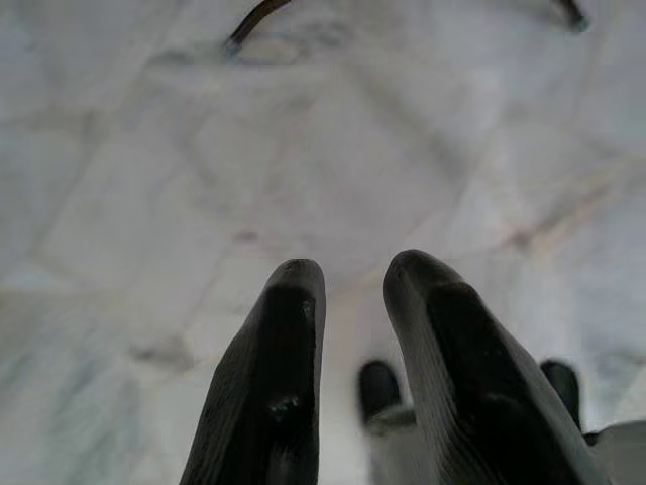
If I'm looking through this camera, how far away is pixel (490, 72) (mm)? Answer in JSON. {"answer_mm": 778}
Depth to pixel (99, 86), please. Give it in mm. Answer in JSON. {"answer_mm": 790}
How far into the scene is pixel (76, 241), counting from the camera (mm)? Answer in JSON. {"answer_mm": 760}
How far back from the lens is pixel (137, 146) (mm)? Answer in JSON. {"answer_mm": 773}
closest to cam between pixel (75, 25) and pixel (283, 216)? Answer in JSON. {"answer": "pixel (283, 216)"}
